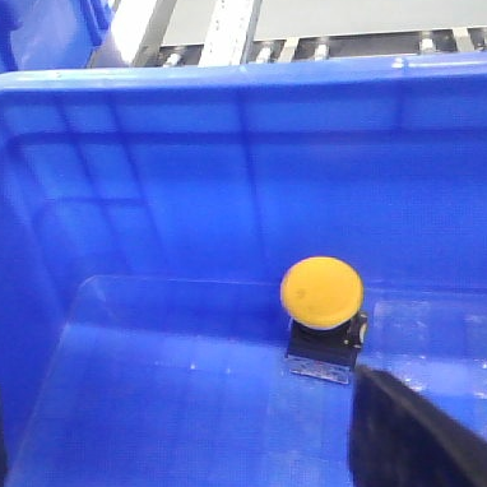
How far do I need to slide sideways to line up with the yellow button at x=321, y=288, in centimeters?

To line the gripper up with the yellow button at x=321, y=288, it needs to move 7.2 cm right.

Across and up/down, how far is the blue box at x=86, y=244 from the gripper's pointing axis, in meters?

The alignment correction needed for the blue box at x=86, y=244 in the end effector's frame is 0.051 m left and 0.062 m down.

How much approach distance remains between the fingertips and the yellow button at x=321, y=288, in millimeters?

The axial distance from the jaws to the yellow button at x=321, y=288 is 167 mm.

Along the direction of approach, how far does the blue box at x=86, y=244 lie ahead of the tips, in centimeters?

Along the gripper's pointing direction, the blue box at x=86, y=244 lies ahead of the fingertips by 27.3 cm.

